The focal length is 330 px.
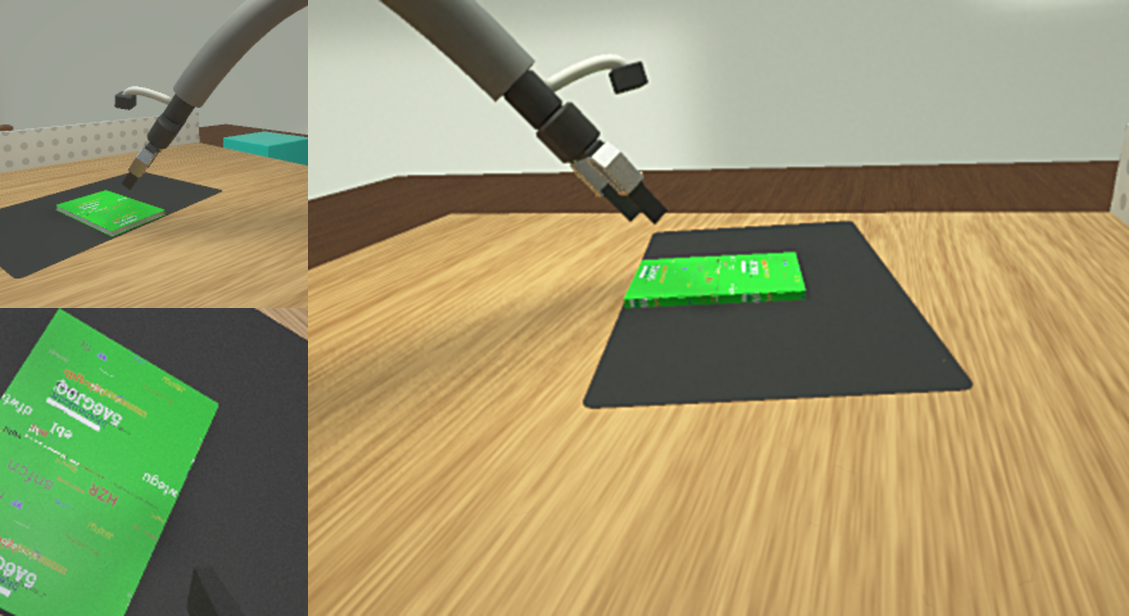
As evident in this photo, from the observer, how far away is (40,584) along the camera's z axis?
0.594 ft

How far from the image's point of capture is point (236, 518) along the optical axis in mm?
259

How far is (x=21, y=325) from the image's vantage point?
0.796 feet

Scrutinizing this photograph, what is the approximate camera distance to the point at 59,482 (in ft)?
0.68

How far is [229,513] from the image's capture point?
25.9 centimetres

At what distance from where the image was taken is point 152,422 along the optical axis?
0.805 feet

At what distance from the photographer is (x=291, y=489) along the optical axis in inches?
11.26

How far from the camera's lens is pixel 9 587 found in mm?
174

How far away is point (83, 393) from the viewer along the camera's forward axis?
23.2 cm
